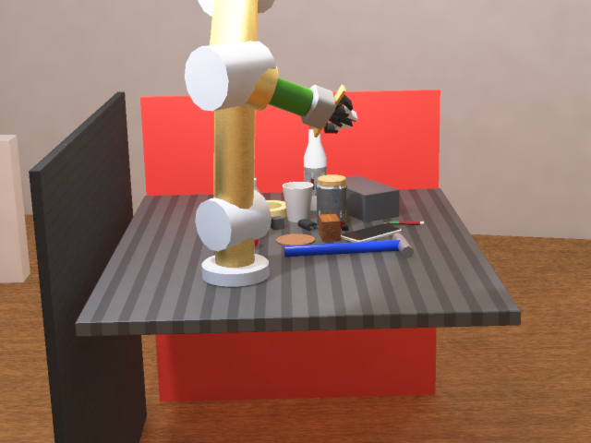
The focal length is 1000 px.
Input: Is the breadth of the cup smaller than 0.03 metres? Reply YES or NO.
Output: NO
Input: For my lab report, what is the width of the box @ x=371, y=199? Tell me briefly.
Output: Around 0.13 metres, I'd say.
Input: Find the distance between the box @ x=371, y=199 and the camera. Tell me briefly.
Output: 2.51 metres or so.
